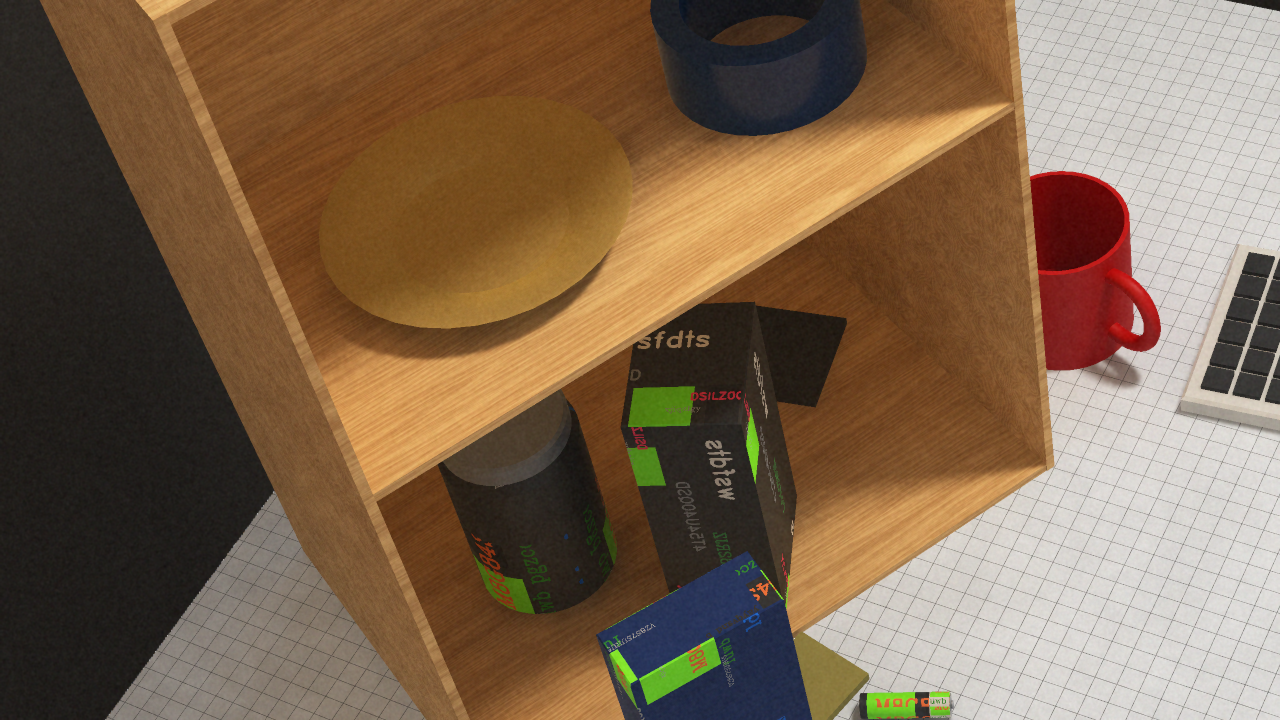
more distant: the mug at x=1094, y=290 or the plate at x=475, y=212 ... mug
the box at x=710, y=445 depth (from camera) (m) ... 1.28
the point at x=1099, y=268 or the point at x=751, y=594 nearer camera ... point at x=751, y=594
lens-to-point at x=1247, y=70 distance (m) ... 1.62
depth of the battery at x=906, y=705 (m) ... 1.33
sensor-to-point at x=271, y=714 distance (m) ... 1.42
distance camera to the point at x=514, y=42 (m) ... 1.31
line length the battery at x=906, y=705 to the box at x=710, y=445 (m) ... 0.19
